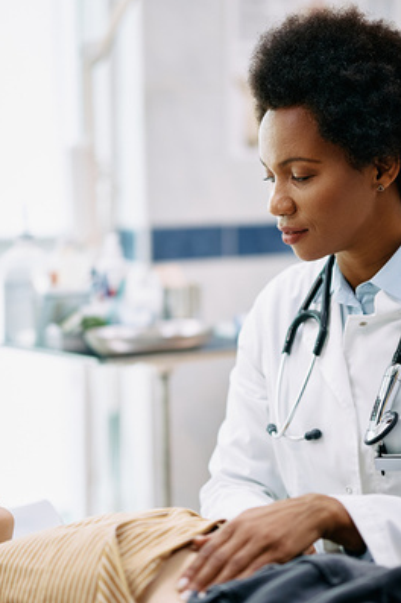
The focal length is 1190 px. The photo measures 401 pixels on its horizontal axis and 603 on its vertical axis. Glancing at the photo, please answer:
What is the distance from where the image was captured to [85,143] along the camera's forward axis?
10.9ft

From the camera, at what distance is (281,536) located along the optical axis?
60.9 inches

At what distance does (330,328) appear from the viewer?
1961 mm

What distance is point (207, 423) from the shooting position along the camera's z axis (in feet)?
12.3

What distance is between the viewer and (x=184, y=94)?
144 inches

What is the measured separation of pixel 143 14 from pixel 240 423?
1848mm

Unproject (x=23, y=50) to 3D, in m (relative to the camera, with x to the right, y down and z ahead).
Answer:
(-0.54, -0.76, 3.62)

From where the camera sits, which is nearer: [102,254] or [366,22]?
[366,22]

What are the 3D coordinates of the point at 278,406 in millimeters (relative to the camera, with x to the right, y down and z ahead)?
(131, 176, 1982)

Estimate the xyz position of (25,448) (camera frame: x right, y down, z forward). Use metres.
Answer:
(-0.55, 0.46, 3.69)

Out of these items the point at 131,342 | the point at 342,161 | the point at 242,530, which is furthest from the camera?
the point at 131,342

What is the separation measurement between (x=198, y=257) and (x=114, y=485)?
0.77m

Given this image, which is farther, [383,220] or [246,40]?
[246,40]

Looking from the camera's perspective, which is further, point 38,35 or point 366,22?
point 38,35

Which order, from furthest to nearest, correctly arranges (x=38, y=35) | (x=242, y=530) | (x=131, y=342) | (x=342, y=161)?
(x=38, y=35) → (x=131, y=342) → (x=342, y=161) → (x=242, y=530)

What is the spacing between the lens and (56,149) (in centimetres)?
371

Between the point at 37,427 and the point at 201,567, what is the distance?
225cm

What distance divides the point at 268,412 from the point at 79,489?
180 centimetres

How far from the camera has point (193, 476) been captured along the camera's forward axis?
3720 millimetres

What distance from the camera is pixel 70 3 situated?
368 cm

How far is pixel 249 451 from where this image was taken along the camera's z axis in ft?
6.67

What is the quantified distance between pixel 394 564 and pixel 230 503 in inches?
14.7

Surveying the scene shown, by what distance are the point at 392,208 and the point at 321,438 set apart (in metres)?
0.39
